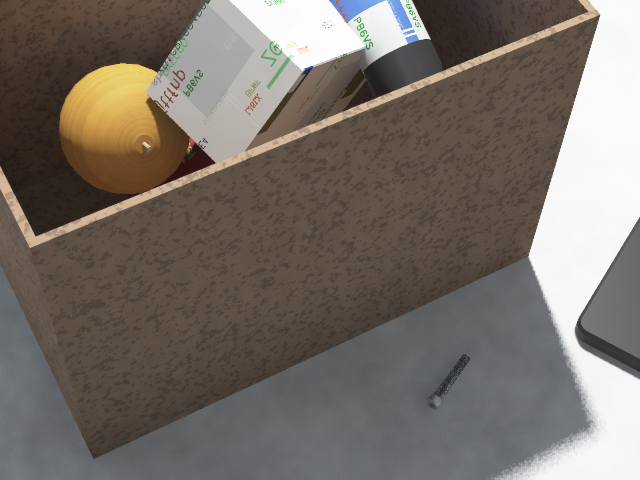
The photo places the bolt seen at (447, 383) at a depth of 74.8 cm.
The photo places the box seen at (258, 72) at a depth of 65.1 cm.
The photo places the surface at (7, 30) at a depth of 71.1 cm.
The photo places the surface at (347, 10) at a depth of 70.2 cm.
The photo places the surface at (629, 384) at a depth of 75.9 cm.
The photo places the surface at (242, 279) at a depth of 65.1 cm.
